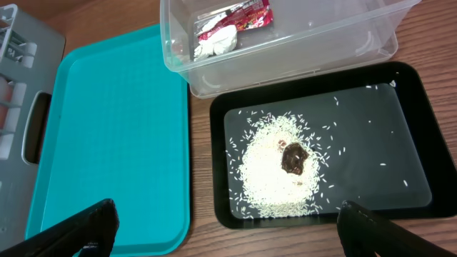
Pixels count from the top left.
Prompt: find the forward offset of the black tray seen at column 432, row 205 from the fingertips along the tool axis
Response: 13.4 cm

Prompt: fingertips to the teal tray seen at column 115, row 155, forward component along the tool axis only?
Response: 27.8 cm

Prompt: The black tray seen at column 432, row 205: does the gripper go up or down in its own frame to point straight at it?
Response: down

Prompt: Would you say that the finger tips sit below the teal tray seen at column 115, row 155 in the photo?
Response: yes

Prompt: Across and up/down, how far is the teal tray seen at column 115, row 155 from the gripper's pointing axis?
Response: 19.9 cm left and 14.5 cm down

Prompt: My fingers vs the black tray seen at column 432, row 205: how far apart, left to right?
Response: 23.7 cm right

